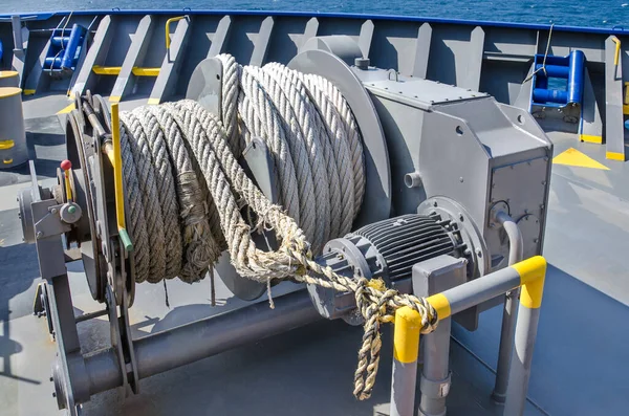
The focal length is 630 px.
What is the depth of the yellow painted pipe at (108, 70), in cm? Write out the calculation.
Edges: (92, 69), (120, 71)
Actual size ≈ 35.4 cm
Size in pixels = sqrt((120 - 92)^2 + (71 - 69)^2) = 28 px
Distance from the camera = focal length * actual size / size in pixels = 630 * 35.4 / 28 = 796.5 cm
